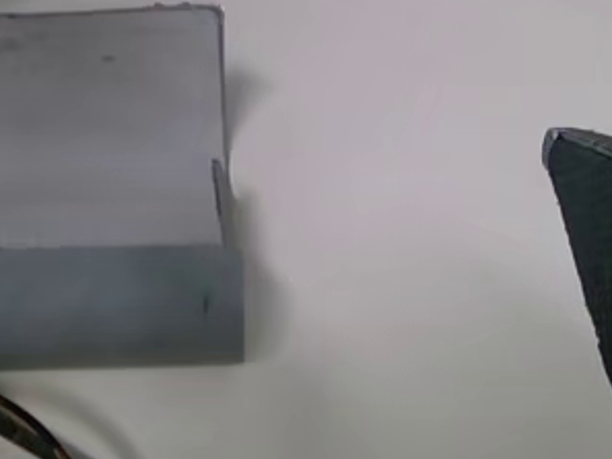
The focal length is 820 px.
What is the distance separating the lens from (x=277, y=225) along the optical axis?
0.246m

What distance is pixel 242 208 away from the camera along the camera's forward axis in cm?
25.0

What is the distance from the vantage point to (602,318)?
0.096 metres

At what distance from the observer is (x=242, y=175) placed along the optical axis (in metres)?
0.261

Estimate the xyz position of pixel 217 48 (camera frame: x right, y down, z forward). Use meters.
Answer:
(-0.027, -0.056, 0.247)

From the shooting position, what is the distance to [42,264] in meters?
0.190

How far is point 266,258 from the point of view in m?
0.236

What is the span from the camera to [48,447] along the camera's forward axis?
18.9 centimetres

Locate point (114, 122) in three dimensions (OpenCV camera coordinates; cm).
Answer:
(-6.1, -3.4, 25.2)

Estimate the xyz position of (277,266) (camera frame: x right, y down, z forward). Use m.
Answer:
(-0.009, 0.010, 0.235)

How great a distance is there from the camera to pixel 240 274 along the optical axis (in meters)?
0.195

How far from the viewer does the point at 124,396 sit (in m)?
0.206
